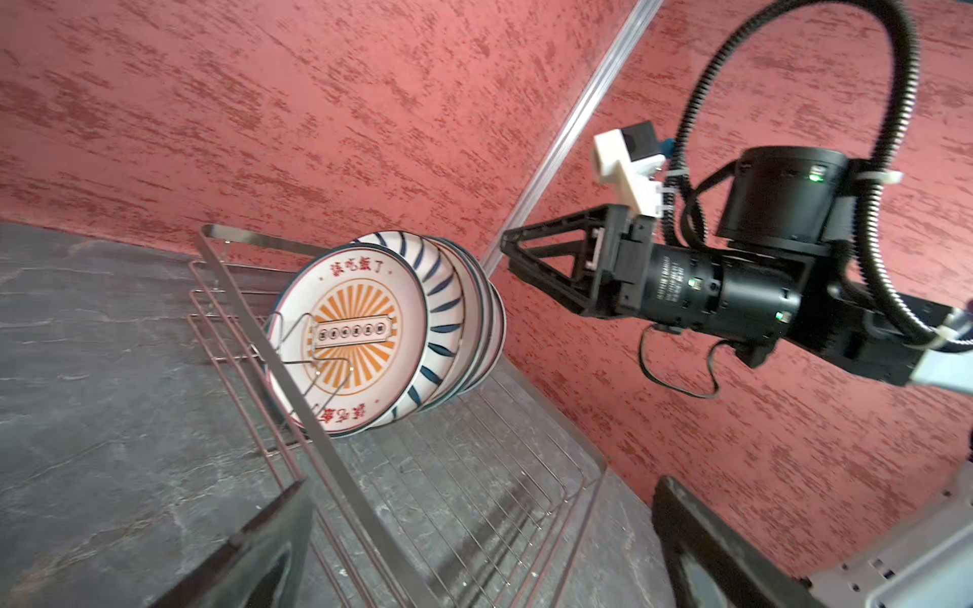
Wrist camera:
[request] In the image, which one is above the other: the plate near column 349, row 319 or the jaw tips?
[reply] In the image, the plate near column 349, row 319 is above the jaw tips.
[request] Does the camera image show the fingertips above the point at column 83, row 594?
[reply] Yes.
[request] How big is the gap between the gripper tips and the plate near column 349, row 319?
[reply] Something like 28.7 cm.
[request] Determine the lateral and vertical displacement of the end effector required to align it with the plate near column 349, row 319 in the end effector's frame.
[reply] It's 13.0 cm left and 8.2 cm down.
